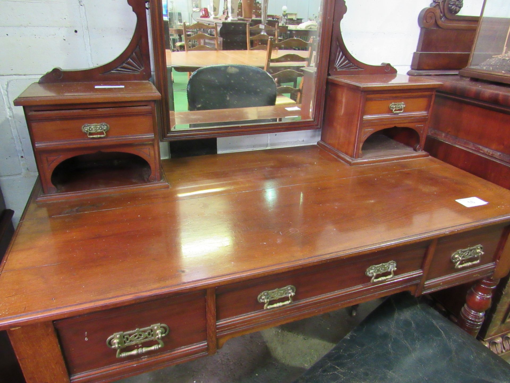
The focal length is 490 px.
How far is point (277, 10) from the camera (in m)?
1.329
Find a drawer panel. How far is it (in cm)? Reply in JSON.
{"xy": [314, 280], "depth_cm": 104.7}
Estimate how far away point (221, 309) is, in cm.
99.5
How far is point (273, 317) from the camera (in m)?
1.046
